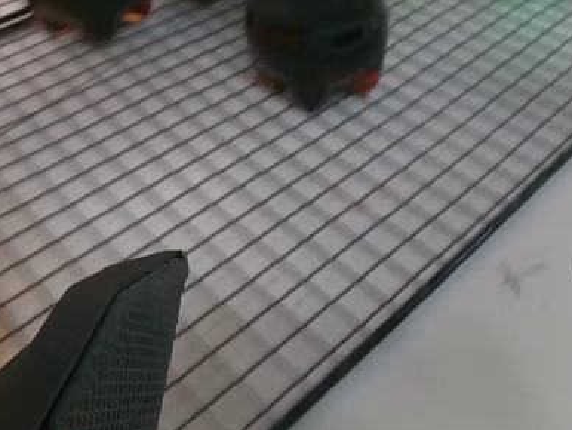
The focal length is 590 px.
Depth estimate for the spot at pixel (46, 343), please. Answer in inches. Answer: It's roughly 3 in from the lens.
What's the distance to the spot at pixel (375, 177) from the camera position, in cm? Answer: About 22 cm.
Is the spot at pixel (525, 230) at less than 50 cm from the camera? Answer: Yes
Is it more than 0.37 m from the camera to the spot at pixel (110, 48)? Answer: No
